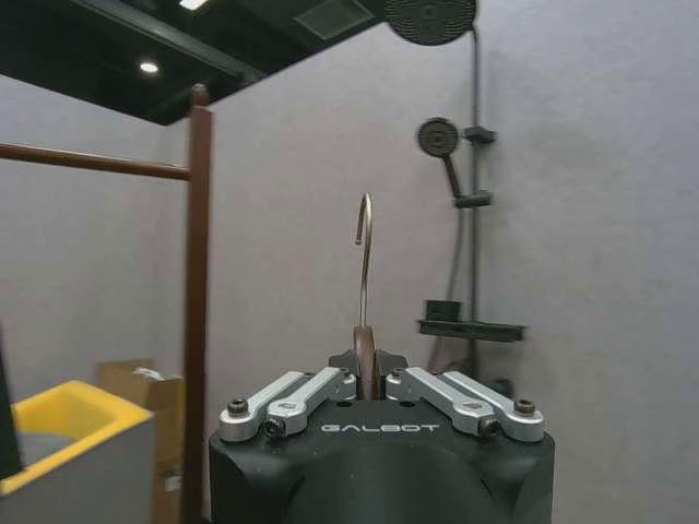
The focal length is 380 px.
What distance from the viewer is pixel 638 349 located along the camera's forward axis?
33.24 inches

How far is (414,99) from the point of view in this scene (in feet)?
4.200

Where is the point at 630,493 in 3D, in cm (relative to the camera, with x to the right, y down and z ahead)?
(61.2, 53.7, 83.1)

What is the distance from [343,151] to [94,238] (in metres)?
1.377

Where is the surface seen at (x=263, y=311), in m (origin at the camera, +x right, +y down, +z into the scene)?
(-0.375, 0.280, 1.671)

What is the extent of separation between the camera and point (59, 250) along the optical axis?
1.836 m

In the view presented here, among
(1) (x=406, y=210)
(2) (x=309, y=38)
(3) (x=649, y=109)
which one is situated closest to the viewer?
(3) (x=649, y=109)

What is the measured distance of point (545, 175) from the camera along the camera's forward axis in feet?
3.282

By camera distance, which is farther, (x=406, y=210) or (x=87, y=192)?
(x=87, y=192)

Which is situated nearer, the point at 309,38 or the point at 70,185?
the point at 70,185

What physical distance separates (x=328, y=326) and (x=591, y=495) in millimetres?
889

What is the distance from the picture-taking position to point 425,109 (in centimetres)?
125.0

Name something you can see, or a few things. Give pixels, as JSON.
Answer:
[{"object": "hanger", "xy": [364, 273]}]

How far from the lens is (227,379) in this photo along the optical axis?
178.9 centimetres

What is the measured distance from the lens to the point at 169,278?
206.1 cm

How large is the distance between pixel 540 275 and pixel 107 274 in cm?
196.4

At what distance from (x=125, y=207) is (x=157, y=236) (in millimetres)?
213

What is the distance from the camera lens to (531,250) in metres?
1.004
